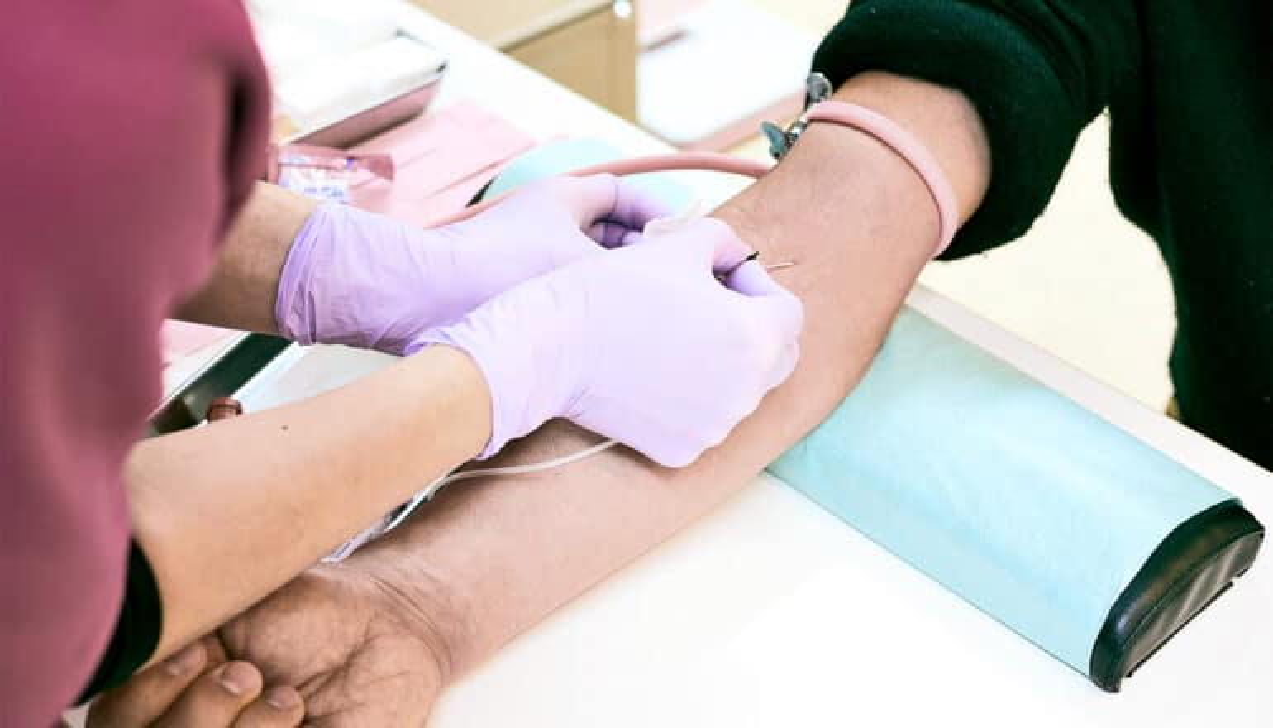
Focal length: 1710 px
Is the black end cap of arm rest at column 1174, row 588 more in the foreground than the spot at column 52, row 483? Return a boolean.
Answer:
False
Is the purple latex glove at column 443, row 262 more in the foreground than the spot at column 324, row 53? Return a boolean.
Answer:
True
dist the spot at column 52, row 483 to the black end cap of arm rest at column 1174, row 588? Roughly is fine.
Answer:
That's roughly 46 centimetres.
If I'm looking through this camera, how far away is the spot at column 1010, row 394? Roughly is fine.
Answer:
Roughly 80 centimetres.
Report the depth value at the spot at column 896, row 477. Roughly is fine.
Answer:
Roughly 78 centimetres from the viewpoint.
